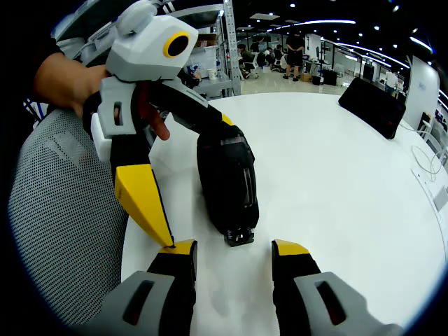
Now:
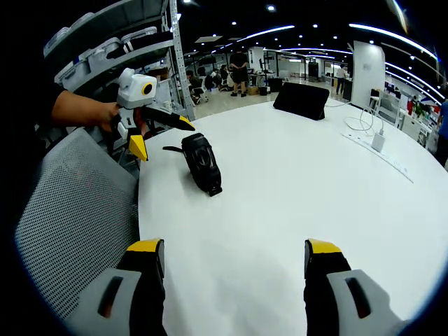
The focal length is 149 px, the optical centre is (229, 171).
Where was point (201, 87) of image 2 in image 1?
[252, 63]
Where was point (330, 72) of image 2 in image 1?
[384, 79]
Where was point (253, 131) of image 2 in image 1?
[315, 130]
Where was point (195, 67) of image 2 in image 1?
[248, 42]
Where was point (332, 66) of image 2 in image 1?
[387, 74]
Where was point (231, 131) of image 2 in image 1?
[285, 123]
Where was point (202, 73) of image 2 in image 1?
[255, 49]
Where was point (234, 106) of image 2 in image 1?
[284, 89]
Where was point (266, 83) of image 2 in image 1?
[320, 73]
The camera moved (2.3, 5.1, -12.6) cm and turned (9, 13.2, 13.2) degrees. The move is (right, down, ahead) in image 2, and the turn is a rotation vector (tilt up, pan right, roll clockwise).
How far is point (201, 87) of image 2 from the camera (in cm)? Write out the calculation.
In image 1: (252, 63)
Lens distortion: too large to triangulate
Estimated depth ≈ 388.6 cm
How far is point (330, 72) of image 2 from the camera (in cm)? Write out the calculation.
In image 1: (384, 79)
Lens distortion: too large to triangulate
Estimated depth ≈ 399.9 cm
